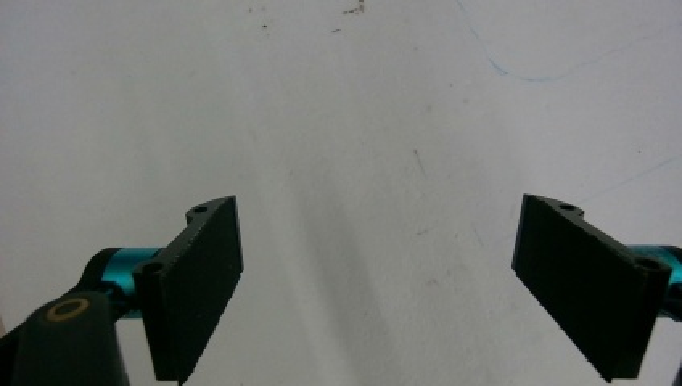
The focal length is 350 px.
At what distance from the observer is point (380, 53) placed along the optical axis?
0.666 ft

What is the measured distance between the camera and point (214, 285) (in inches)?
3.30

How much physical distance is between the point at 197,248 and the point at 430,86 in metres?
0.168

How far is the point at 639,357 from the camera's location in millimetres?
68

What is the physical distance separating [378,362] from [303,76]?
6.43 inches

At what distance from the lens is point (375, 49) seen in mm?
203

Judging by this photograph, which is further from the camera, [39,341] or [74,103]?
[74,103]

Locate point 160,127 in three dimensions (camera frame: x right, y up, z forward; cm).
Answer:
(-10.0, 3.6, 19.4)

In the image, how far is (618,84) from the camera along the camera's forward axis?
206 millimetres

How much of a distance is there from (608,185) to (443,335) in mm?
129

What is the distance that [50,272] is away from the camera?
183mm

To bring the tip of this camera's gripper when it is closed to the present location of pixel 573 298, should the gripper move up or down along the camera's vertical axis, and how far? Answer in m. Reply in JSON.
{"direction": "down", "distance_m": 0.018}

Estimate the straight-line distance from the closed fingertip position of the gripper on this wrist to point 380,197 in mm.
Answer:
83

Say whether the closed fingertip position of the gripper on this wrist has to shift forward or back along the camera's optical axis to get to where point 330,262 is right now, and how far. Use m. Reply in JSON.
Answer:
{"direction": "forward", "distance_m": 0.078}

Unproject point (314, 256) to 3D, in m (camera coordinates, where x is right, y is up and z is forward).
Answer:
(-0.014, -0.035, 0.190)

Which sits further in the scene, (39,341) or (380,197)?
(380,197)

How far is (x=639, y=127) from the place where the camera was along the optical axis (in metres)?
0.204

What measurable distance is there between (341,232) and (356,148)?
47 mm

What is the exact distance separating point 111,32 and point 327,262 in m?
0.180

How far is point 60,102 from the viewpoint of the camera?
0.193m

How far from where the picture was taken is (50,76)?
0.195m

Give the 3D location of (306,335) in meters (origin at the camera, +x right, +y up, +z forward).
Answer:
(-0.018, -0.076, 0.186)

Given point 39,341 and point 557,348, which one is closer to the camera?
point 39,341

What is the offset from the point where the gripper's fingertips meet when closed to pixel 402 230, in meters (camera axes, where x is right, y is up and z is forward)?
(0.026, -0.015, 0.081)
